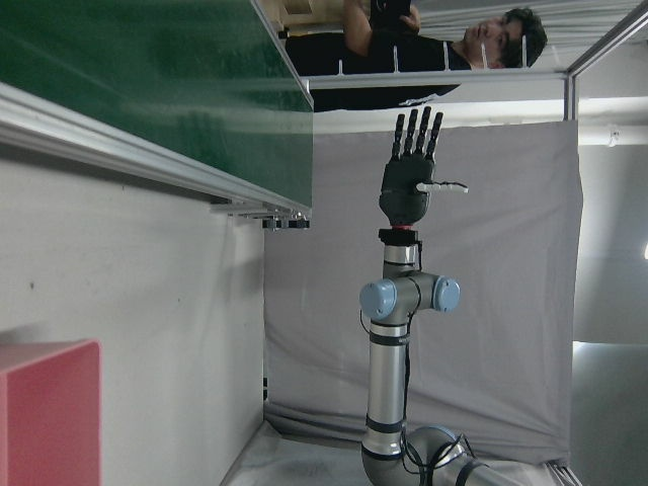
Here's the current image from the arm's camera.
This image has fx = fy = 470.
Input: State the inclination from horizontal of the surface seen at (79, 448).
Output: 53 deg
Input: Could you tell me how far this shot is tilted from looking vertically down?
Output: 82 deg
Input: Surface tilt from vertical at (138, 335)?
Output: 90 deg
